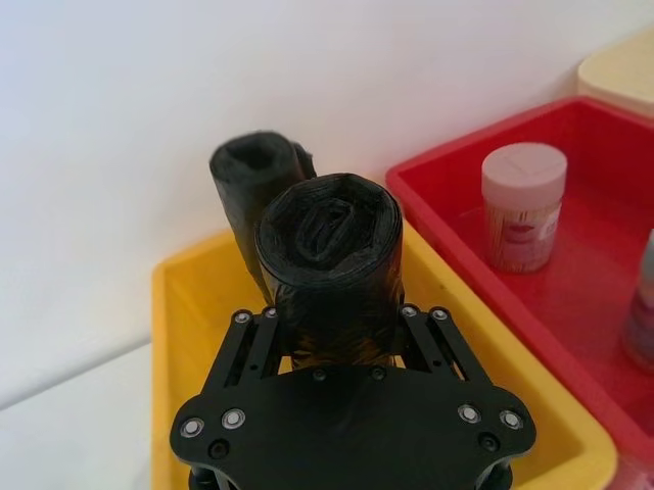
[INFO] farther of point [596, 20] and point [521, 180]: point [596, 20]
[INFO] camera-to-point [300, 357] distance (cm): 14.9
[INFO] point [349, 95] depth estimate (cm): 30.5
[INFO] lens-to-point [634, 268] distance (cm): 27.7
